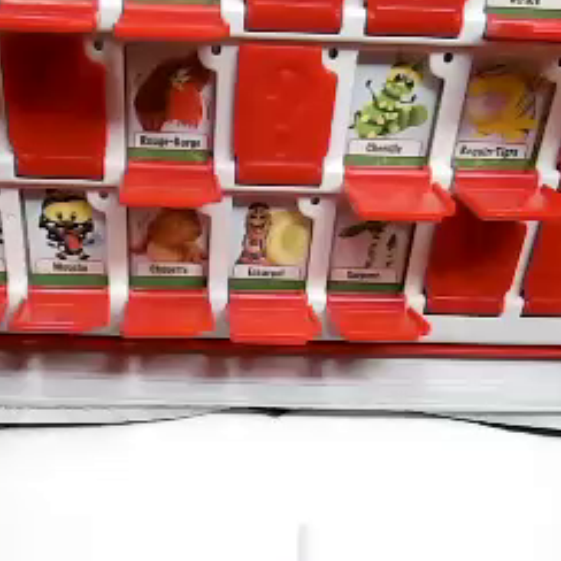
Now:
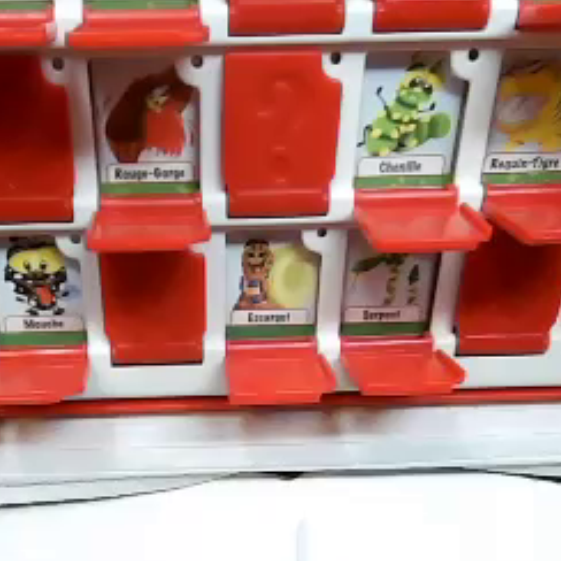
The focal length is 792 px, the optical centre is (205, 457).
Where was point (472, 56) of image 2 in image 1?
[447, 58]
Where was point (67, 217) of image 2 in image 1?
[98, 175]
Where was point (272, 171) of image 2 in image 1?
[275, 146]
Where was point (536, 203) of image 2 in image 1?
[497, 186]
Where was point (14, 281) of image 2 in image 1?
[47, 228]
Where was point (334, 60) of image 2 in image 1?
[331, 55]
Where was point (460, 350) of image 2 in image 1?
[428, 309]
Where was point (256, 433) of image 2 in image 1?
[249, 372]
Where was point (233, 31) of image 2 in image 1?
[248, 26]
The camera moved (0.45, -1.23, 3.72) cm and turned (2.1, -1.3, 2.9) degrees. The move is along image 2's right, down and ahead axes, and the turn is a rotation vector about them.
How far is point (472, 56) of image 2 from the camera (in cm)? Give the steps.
Same point in image 1: (447, 58)
Lens distortion: small
With the camera's turn undone = (447, 58) rotated by (-2.1, 1.3, -2.9) degrees = (443, 79)
Disparity in x = 443 - 472 = -29 px
Pixels from centre = 443 - 205 = 238 px
Depth = (focal length × move right - pixels from centre × move ahead) / disparity = (792 × 0.45 - 238 × 3.72) / (-29) = (356.4 - 885.36) / (-29) = -528.96 / (-29) = 18.2 cm
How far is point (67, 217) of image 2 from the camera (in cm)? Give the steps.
Same point in image 1: (98, 175)
Lens distortion: small
With the camera's turn undone = (98, 175) rotated by (-2.1, 1.3, -2.9) degrees = (104, 213)
Disparity in x = 104 - 67 = 37 px
Pixels from centre = 104 - 205 = -101 px
Depth = (focal length × move right - pixels from centre × move ahead) / disparity = (792 × 0.45 - (-101) × 3.72) / 37 = (356.4 - (-375.72)) / 37 = 732.12 / 37 = 19.8 cm
